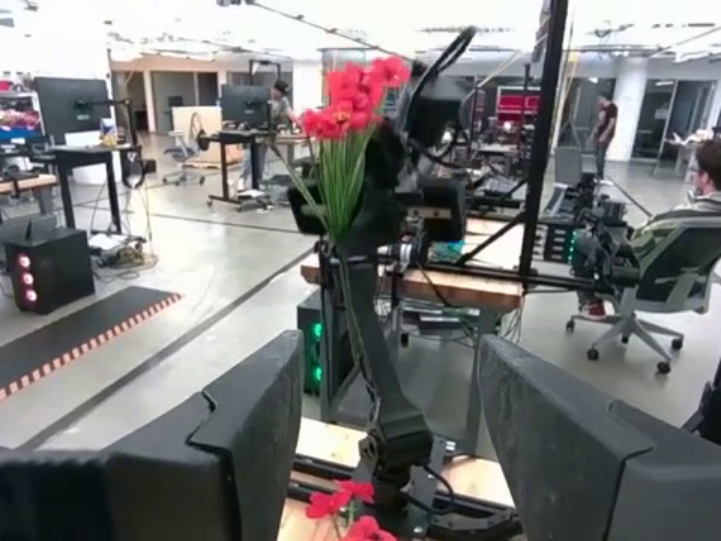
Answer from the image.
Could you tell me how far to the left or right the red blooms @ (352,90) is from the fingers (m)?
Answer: 0.013 meters to the left.
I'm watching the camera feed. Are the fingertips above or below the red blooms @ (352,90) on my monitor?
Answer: Below.
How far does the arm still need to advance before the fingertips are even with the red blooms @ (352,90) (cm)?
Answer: 34.1 centimeters forward.
